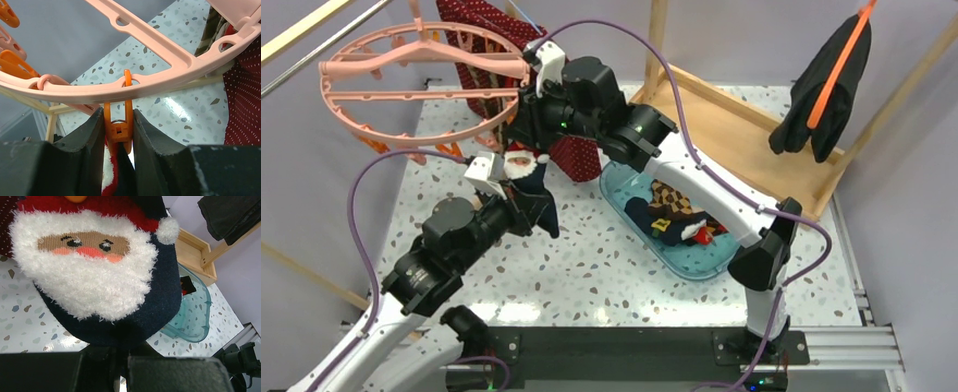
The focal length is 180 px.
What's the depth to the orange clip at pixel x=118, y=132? about 123 mm
